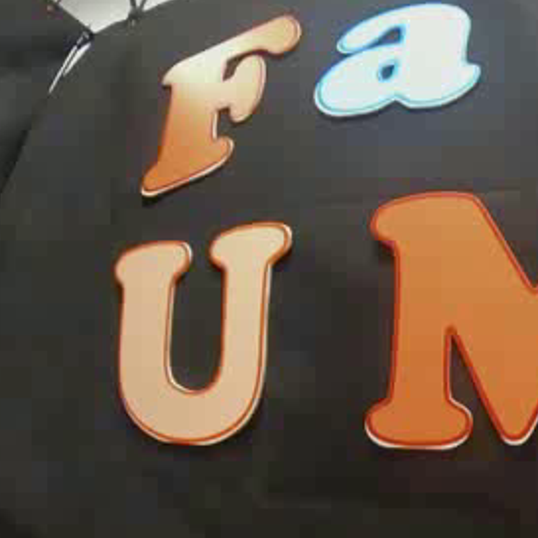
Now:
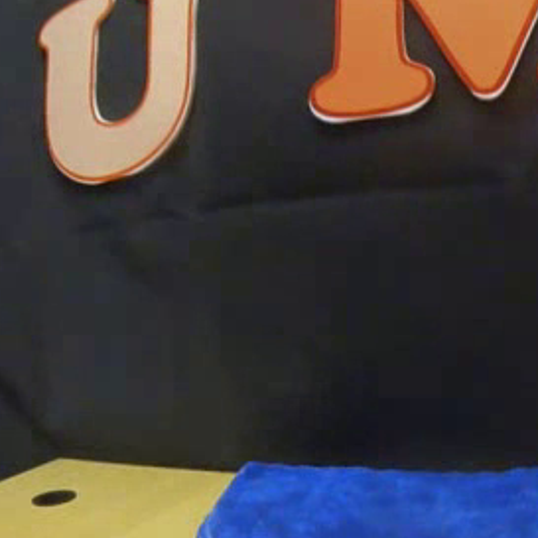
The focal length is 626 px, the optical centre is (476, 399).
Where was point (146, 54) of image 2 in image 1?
[221, 331]
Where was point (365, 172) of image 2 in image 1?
[408, 481]
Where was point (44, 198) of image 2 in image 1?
[109, 427]
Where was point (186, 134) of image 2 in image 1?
[253, 425]
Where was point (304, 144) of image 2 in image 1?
[358, 449]
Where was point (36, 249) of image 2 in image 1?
[101, 475]
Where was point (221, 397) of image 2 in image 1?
out of view
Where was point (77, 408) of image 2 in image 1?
out of view
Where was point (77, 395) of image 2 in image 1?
out of view
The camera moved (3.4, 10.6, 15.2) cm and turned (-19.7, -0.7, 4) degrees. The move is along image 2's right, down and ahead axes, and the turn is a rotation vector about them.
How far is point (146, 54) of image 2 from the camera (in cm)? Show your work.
In image 1: (221, 331)
Lens distortion: too large to triangulate
Depth: about 52.4 cm
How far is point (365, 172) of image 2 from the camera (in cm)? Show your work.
In image 1: (408, 481)
Lens distortion: too large to triangulate
Depth: about 53.1 cm
